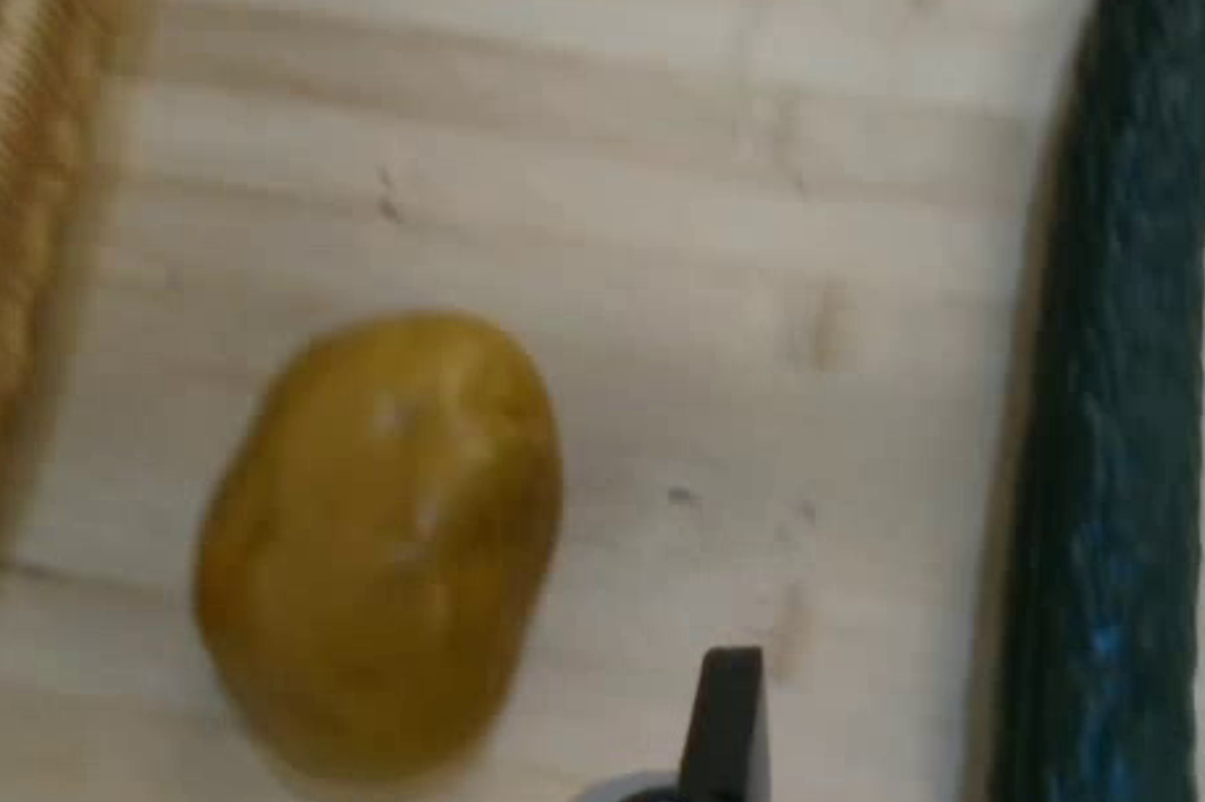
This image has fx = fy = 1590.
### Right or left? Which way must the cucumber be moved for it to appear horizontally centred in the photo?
Left.

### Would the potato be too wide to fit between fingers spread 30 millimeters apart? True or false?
True.

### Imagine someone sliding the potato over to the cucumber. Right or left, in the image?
Right.

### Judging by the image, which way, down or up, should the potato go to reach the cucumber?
Down.

